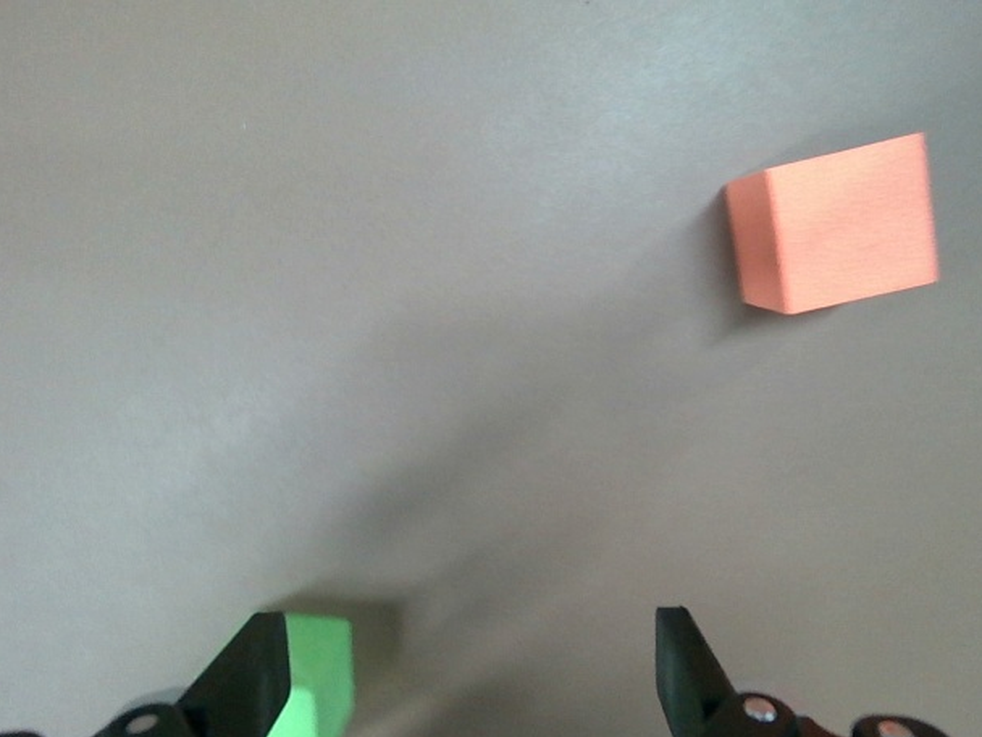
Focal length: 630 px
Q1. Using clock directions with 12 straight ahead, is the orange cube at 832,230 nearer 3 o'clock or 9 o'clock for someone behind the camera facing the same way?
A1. 3 o'clock

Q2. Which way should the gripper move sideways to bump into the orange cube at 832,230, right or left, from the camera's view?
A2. right

